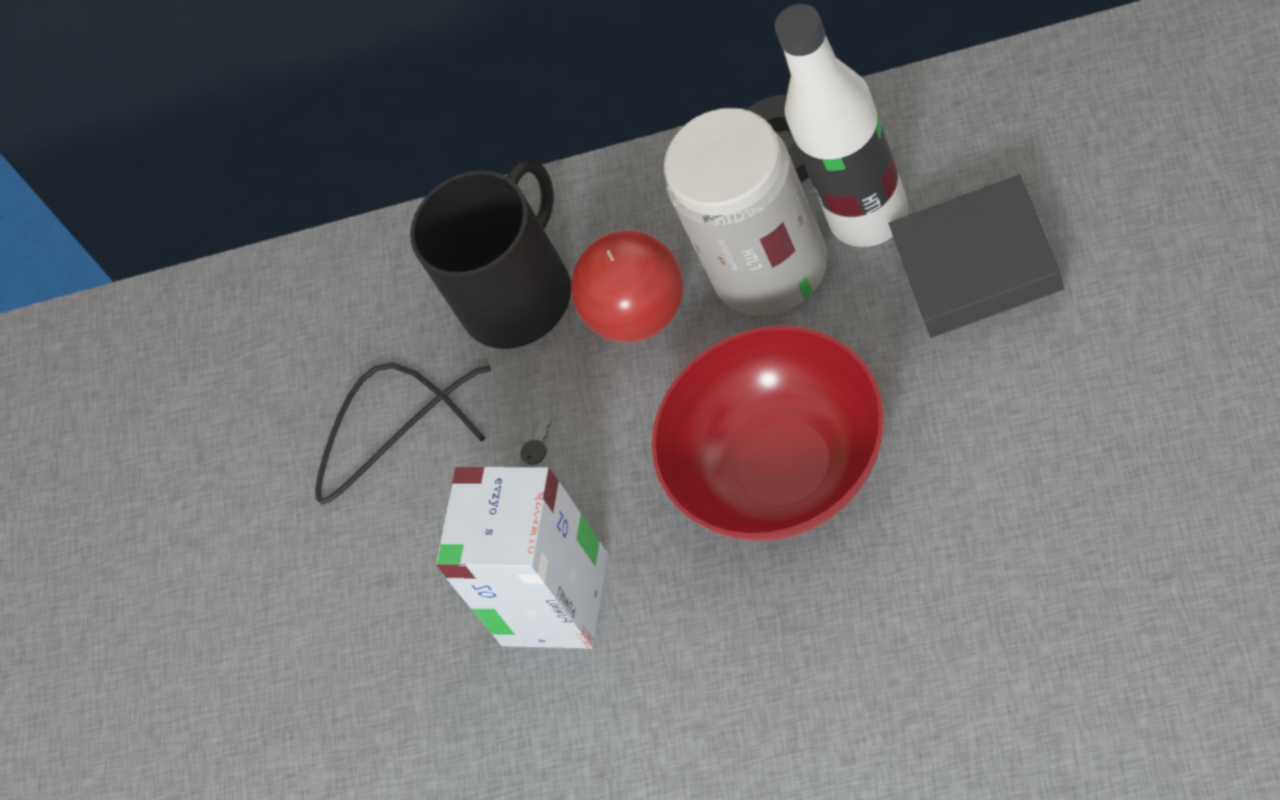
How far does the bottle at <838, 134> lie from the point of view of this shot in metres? About 1.72 m.
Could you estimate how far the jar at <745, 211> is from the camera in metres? About 1.72 m.
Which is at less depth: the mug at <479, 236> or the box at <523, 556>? The box.
